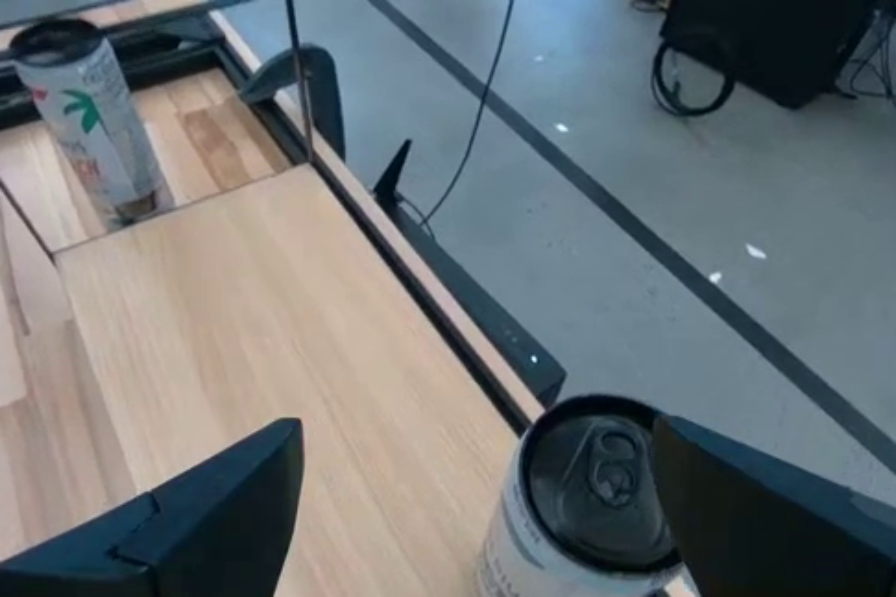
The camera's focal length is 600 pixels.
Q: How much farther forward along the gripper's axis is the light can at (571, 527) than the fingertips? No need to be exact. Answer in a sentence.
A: The fingertips would draw even with the light can at (571, 527) after a forward move of 0.03 metres.
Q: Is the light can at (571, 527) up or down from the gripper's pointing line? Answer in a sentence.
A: In the end effector's frame, pointing straight at the light can at (571, 527) requires the gripper to move down.
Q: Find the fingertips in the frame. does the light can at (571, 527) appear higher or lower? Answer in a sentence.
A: In the frame, the light can at (571, 527) appears lower than the fingertips.
